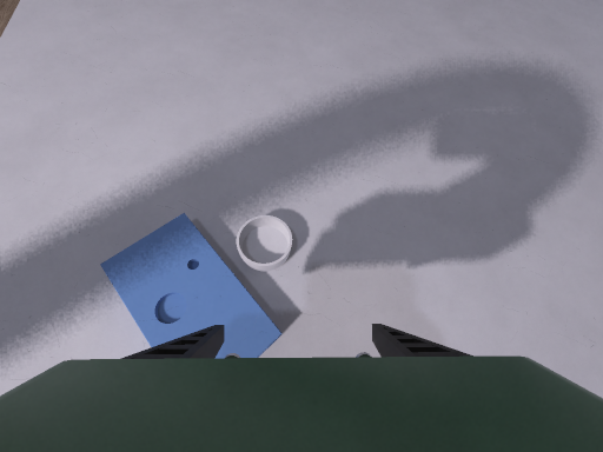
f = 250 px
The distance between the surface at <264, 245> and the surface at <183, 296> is 6 cm.
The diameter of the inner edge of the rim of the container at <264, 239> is 4 cm.
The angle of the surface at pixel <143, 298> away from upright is 90 deg.
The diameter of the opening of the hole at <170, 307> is 2 cm.
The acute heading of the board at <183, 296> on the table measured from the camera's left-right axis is 47 deg.
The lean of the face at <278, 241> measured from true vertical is 89 deg.
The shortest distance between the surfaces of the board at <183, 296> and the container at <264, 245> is 1 cm.
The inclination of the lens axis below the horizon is 63 deg.
